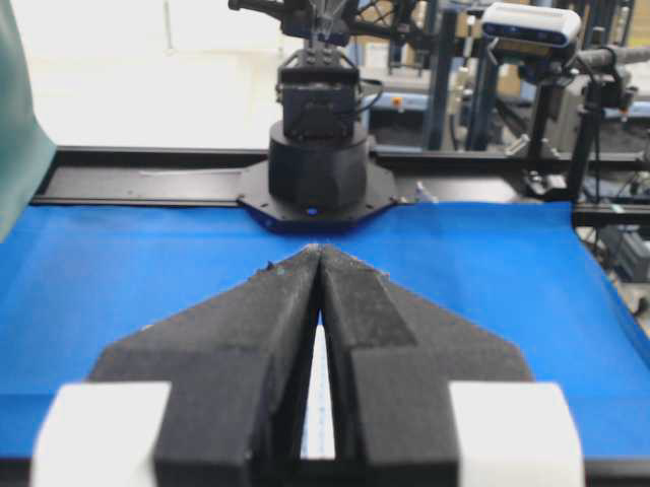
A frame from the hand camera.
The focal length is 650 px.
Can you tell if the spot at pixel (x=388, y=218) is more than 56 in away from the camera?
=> nope
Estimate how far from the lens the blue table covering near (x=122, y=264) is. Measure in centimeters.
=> 73.7
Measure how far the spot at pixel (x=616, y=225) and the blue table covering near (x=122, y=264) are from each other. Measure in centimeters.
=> 61.3
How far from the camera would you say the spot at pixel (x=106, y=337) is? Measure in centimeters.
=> 62.4
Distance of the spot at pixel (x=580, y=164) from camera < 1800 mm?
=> yep
